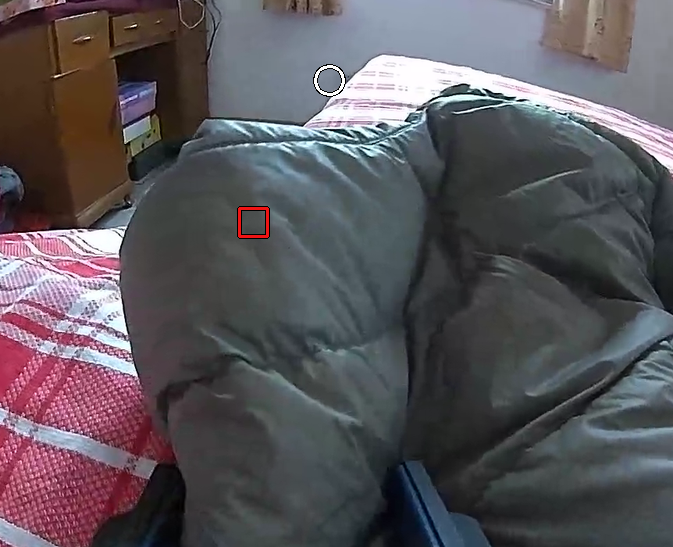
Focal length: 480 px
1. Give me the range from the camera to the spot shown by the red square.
4.1 inches.
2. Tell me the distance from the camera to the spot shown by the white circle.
Somewhere near 82.0 inches.
